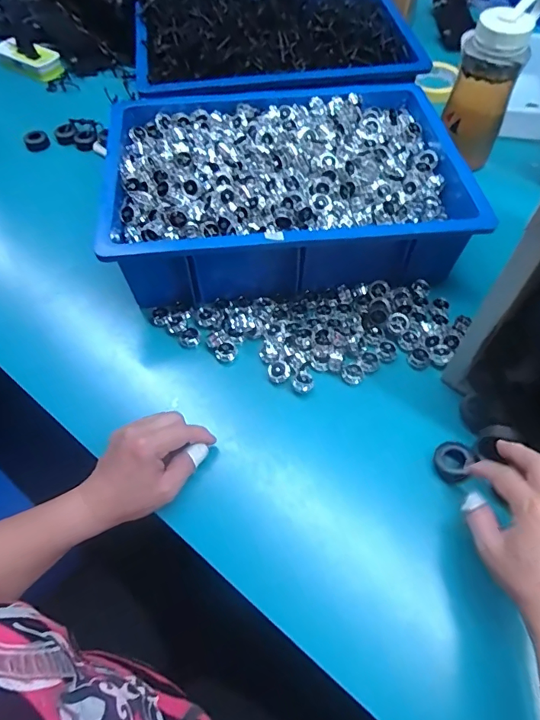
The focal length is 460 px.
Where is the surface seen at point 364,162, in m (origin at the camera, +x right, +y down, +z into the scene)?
(0.123, -0.256, 0.591)

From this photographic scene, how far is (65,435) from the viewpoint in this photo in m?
0.87

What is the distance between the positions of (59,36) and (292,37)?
661 millimetres

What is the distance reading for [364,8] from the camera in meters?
0.76

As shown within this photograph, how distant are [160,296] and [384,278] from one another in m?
0.29

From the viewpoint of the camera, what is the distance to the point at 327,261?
54.6cm

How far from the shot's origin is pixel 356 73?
0.69m

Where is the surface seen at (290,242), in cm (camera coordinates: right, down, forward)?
(2.2, -12.9, 49.8)

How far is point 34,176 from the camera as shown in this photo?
128.7cm

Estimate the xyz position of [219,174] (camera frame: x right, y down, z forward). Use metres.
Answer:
(-0.063, -0.232, 0.569)

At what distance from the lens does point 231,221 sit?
20.90 inches

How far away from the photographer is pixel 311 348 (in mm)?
531

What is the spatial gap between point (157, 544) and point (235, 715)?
198 mm

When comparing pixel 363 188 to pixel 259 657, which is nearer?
pixel 259 657

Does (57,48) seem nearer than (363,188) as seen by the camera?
No

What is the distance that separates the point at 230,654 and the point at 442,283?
51.9 centimetres

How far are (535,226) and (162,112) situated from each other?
1.867 ft

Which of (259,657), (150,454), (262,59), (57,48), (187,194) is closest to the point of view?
(150,454)

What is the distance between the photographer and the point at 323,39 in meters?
0.76

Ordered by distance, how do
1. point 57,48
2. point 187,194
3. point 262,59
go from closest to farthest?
point 187,194, point 262,59, point 57,48

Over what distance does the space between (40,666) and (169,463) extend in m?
0.19

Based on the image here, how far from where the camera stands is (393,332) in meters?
0.55

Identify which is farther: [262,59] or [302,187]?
[262,59]
